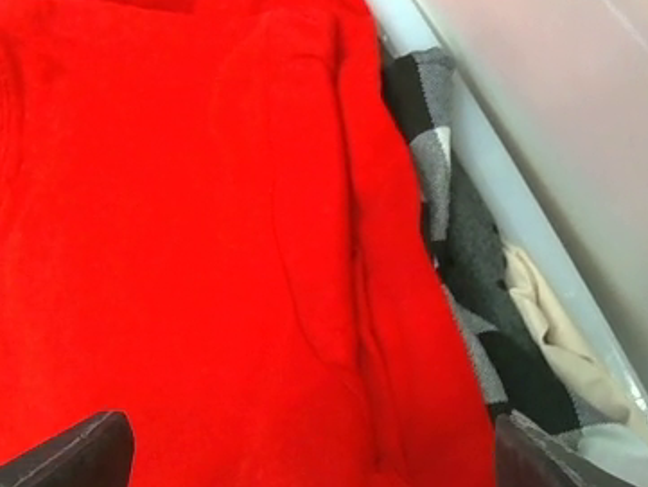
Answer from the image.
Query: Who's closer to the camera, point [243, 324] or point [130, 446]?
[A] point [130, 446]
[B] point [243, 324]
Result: [A] point [130, 446]
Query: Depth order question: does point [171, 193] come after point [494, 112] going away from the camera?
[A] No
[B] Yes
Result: [B] Yes
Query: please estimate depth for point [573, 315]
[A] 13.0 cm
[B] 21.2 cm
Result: [B] 21.2 cm
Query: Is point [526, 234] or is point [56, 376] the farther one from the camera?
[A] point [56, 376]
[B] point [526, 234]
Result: [A] point [56, 376]
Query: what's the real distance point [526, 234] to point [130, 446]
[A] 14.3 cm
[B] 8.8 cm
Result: [A] 14.3 cm
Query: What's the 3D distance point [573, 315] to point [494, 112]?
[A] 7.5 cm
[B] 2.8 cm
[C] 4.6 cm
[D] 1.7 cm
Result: [A] 7.5 cm
